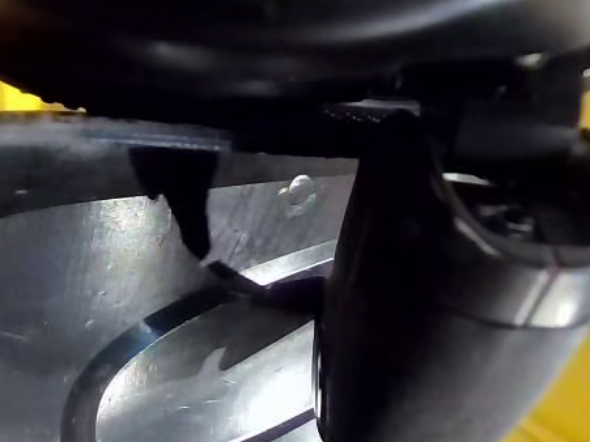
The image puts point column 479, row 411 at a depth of 2.4 inches.
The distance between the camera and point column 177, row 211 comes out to 3.1 inches.
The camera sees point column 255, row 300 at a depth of 4.1 inches.
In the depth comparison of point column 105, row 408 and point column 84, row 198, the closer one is point column 84, row 198.
